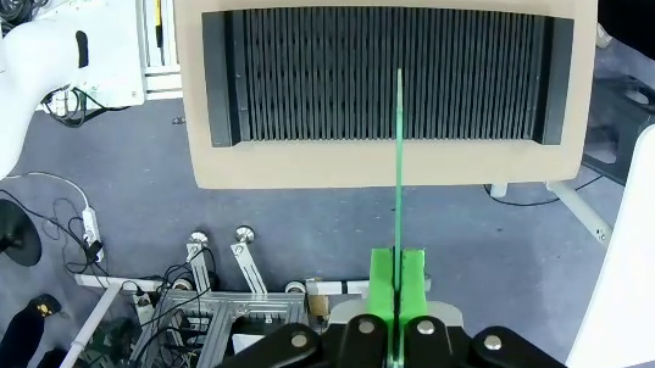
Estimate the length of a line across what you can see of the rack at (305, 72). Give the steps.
True size ~ 17.8 cm
Edge pixels: (387, 6), (388, 137)
Size in the image = sqrt((388 - 387)**2 + (137 - 6)**2) = 131 px
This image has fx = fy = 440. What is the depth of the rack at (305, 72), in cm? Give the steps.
Distance from the camera = focal length * true size / size in the image = 440 * 17.8 / 131 = 59.8 cm
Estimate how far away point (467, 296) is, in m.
1.884
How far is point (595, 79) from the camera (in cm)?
154.3
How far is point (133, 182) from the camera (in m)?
1.580
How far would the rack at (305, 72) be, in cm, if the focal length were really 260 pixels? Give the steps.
Distance from the camera = focal length * true size / size in the image = 260 * 17.8 / 131 = 35.3 cm
